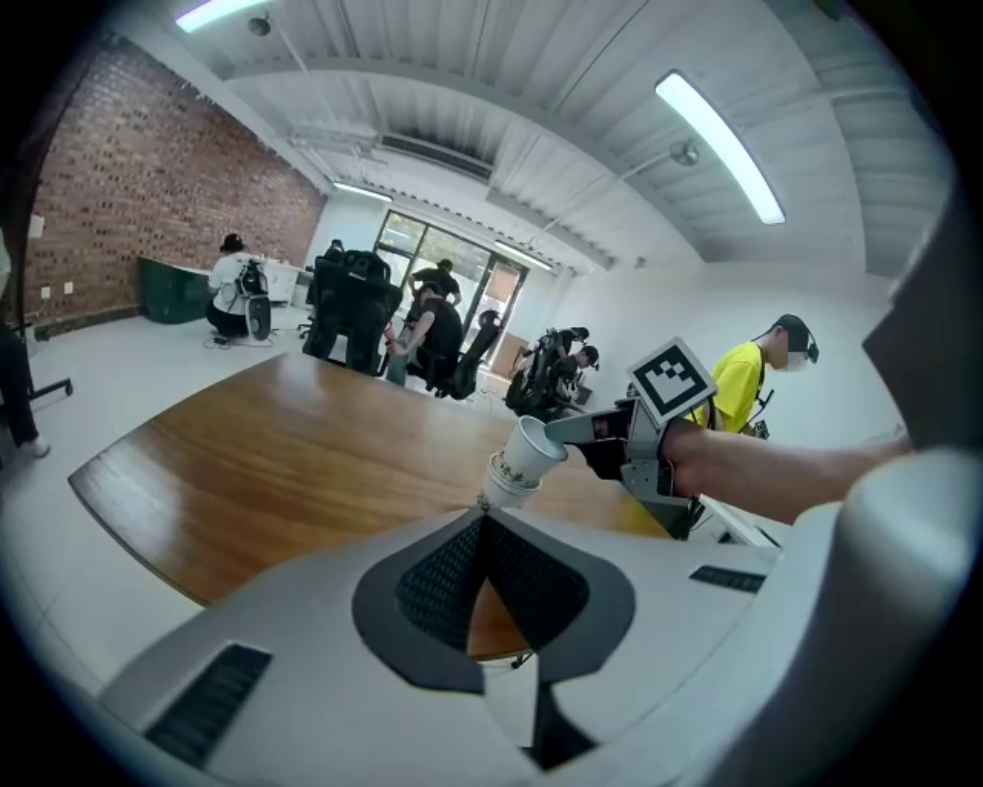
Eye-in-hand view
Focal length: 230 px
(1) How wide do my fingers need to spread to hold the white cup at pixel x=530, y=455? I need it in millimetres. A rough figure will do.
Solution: 70 mm.
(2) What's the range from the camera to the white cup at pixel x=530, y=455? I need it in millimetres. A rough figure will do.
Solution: 244 mm.
